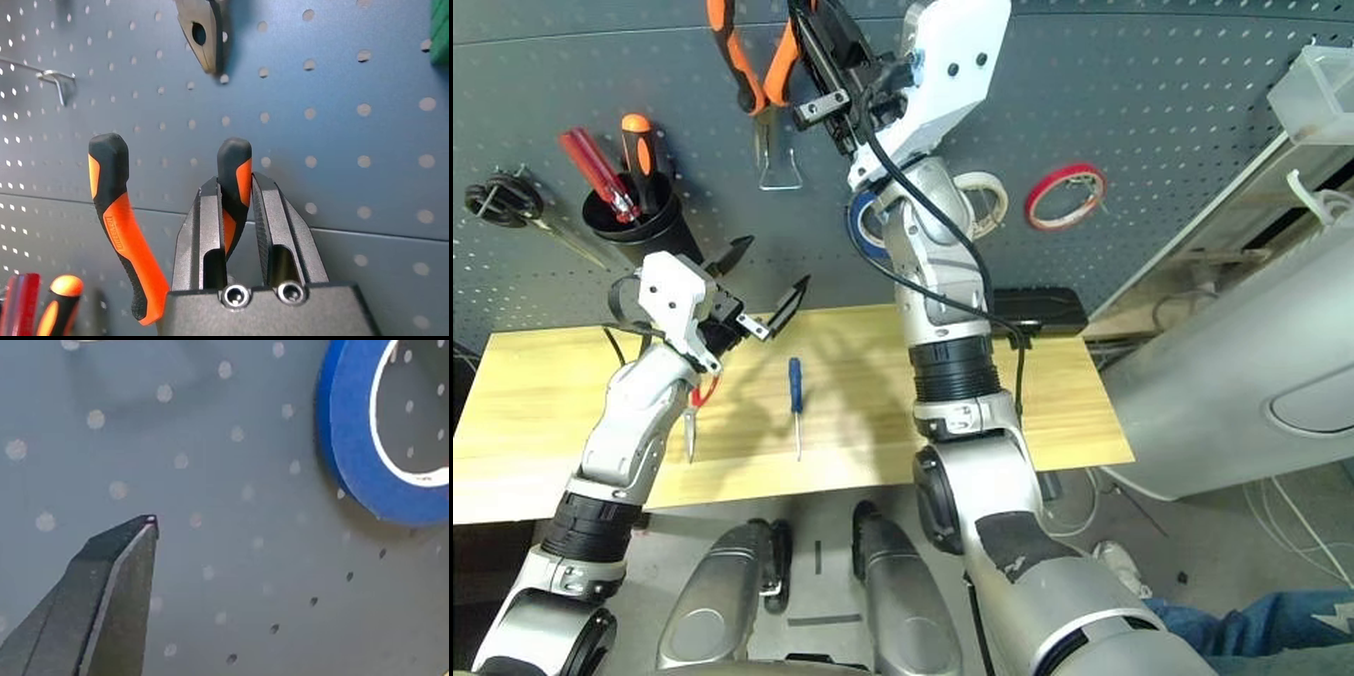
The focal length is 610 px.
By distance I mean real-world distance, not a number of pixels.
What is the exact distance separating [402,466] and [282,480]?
83 millimetres

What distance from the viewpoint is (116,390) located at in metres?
0.200

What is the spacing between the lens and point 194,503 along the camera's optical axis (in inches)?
9.17

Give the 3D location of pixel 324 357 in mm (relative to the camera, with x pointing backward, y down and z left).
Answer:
(-246, -61, -41)

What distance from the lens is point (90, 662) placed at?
8.6 cm

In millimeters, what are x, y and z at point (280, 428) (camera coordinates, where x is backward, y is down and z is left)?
(-246, -32, -23)

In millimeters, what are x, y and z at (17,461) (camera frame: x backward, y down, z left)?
(-189, -13, 60)

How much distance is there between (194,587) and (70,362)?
101 mm

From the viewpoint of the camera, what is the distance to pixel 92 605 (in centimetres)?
9.5

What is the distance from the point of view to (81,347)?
7.41 inches

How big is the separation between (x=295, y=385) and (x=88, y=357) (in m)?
0.085

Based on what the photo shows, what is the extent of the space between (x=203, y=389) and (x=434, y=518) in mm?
134

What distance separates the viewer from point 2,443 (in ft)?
0.608

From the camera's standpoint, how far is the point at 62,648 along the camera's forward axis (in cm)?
8.7

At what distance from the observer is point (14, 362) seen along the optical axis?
17.9 centimetres

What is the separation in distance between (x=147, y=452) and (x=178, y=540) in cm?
3.9

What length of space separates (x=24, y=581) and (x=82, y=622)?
12.0 cm

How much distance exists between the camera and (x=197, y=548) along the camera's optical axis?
24.2 cm
